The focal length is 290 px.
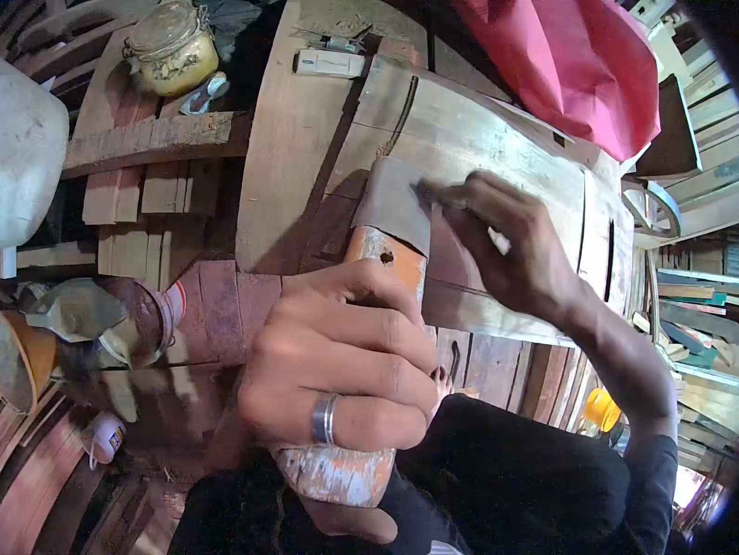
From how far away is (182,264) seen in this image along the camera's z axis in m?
0.377

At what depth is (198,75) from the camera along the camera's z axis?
0.261 metres

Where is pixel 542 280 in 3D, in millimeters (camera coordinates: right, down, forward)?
(121, 1, 172)

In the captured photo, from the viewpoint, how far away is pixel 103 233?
0.314 metres

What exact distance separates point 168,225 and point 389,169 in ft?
1.166

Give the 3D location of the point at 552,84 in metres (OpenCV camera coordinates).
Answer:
(0.226, -0.227, 0.226)

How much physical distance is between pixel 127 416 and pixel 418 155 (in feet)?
4.922

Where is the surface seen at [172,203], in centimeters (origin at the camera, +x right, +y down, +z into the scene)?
(-26.6, -10.5, 31.1)

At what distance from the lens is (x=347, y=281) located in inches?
5.14

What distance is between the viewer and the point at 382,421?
9.0 centimetres

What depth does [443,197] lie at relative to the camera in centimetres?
19.8

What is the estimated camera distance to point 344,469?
0.099m

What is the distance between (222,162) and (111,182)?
184mm

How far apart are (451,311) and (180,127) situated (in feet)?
1.238

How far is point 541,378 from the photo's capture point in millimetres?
1158

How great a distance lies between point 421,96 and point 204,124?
9.65 inches

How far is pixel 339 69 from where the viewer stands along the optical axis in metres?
0.246
